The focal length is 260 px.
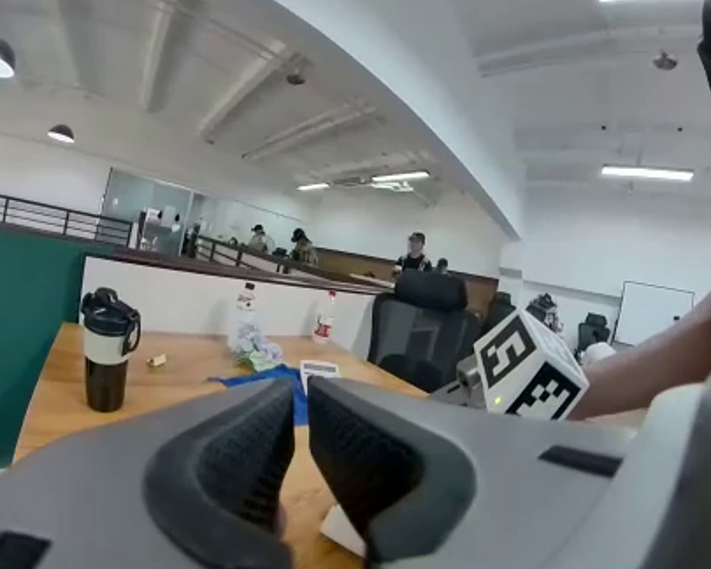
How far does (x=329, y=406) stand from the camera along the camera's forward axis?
9.8 cm

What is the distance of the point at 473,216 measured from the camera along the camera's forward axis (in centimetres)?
476.2

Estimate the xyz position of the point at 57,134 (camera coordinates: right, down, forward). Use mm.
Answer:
(-4636, -2317, 2079)

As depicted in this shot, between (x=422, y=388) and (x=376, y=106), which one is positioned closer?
(x=422, y=388)

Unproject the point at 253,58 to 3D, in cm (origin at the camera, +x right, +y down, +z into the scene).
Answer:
(-118.7, -294.1, 252.2)

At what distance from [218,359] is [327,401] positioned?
2.259 ft

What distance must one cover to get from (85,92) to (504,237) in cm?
801.3

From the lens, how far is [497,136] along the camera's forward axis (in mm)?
2782

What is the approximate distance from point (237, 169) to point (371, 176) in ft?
9.065

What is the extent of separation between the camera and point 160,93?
3.008 metres

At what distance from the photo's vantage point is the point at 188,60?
2.397 m

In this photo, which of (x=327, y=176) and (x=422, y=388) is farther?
(x=327, y=176)

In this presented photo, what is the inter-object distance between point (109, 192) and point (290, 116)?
3.768 m

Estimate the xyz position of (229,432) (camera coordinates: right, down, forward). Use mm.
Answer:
(-34, 44, 66)

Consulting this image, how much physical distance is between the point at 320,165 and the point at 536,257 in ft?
14.092

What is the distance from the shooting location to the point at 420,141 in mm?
1835

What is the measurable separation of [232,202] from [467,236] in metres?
4.677

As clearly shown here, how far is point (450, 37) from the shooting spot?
5.858ft

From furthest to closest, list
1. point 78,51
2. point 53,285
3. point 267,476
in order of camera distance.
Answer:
point 78,51 > point 53,285 > point 267,476

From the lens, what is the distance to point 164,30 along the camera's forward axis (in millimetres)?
1762

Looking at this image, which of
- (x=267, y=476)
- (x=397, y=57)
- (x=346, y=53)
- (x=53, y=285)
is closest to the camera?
(x=267, y=476)

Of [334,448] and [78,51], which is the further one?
[78,51]

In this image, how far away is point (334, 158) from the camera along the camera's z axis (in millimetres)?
4896
